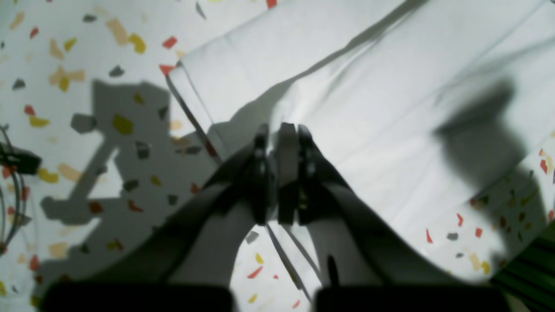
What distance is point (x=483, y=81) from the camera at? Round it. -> The estimated depth of point (x=483, y=81) from the camera is 19 cm.
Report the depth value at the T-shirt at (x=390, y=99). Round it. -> The T-shirt at (x=390, y=99) lies at roughly 18 cm from the camera.
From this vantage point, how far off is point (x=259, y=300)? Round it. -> In this image, the depth of point (x=259, y=300) is roughly 18 cm.
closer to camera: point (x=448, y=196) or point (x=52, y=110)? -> Between point (x=448, y=196) and point (x=52, y=110), the one closer to the camera is point (x=52, y=110).
